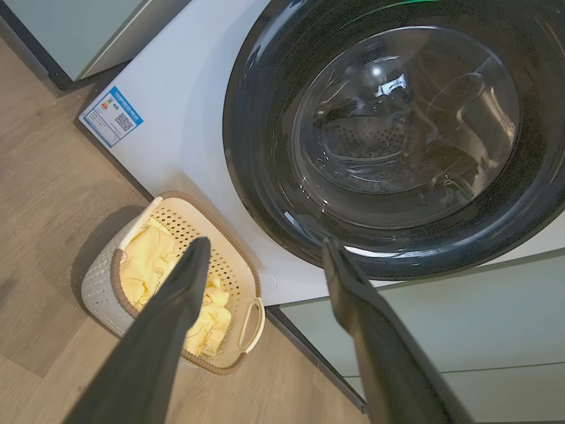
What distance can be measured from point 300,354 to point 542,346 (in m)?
0.605

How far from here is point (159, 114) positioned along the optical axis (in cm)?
45.9

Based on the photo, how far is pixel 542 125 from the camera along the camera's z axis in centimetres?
36.4

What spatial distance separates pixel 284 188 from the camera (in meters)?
0.470

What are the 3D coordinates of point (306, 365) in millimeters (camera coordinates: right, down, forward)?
(75, 491, 930)

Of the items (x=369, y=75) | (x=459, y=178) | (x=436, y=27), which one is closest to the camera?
(x=436, y=27)

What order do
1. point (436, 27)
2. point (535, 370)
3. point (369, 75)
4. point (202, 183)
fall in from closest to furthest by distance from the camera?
point (436, 27), point (369, 75), point (202, 183), point (535, 370)

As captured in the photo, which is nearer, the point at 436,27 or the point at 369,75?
the point at 436,27

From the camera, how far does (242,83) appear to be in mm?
370

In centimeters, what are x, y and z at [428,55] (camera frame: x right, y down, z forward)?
(17.8, -19.2, 35.3)

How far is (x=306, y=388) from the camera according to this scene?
35.34 inches

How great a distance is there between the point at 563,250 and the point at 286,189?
44.8 centimetres

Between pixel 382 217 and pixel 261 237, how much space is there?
0.774ft

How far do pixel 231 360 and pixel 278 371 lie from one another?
0.373 m

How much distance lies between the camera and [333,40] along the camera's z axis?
0.343 meters

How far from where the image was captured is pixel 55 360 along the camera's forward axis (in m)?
0.387

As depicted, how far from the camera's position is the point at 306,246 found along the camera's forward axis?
521mm

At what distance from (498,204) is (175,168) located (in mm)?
525

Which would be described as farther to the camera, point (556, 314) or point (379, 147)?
point (556, 314)

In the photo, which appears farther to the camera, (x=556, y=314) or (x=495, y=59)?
(x=556, y=314)

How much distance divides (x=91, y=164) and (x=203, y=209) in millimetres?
234

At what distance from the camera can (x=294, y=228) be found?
0.507m

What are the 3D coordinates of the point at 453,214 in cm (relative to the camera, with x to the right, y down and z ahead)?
(26.6, 0.4, 46.1)
